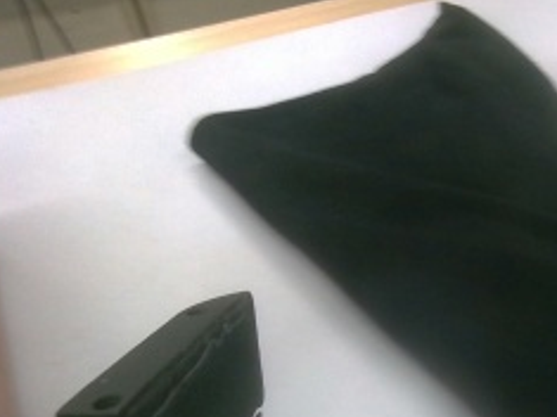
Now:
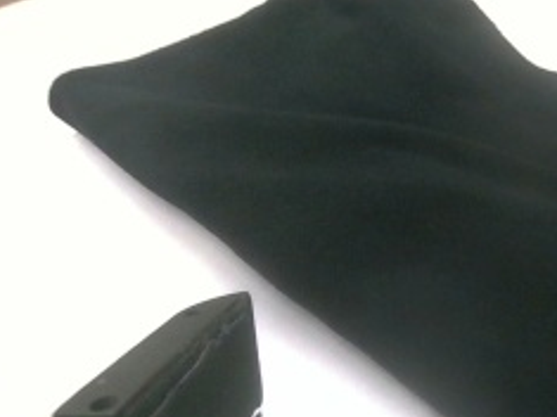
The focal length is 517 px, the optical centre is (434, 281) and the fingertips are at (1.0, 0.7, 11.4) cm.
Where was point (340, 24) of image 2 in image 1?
[444, 102]
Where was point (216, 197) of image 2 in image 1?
[336, 243]
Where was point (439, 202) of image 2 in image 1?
[519, 270]
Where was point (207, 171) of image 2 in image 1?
[327, 218]
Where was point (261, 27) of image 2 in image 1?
[373, 94]
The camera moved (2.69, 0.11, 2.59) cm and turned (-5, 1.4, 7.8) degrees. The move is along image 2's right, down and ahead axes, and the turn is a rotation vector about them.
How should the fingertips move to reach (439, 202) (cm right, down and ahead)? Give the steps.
Same point in image 1: (519, 270)
Lens distortion: small
Without the rotation = (519, 270) rotated by (5, -1.4, -7.8) degrees = (501, 214)
Disparity in x = 501 − 439 = 62 px
Pixels from centre = 501 − 434 = 67 px
Depth = (focal length × move right − pixels from centre × move ahead) / disparity = (517 × 2.69 − 67 × 2.59) / 62 = (1390.73 − 173.53) / 62 = 1217.2 / 62 = 19.6 cm
Right of the camera = (x − centre x) × depth / focal length = (439 − 434) × 19.6 / 517 = 0.2 cm
Down from the camera = (y − centre y) × depth / focal length = (202 − 281) × 19.6 / 517 = -3.0 cm
Offset = (right, down, depth) − fingertips = (0.2, -3.0, 19.6) − (1.0, 0.7, 11.4) = (-0.8, -3.7, 8.2) cm
Is that point where the fingertips would close? no
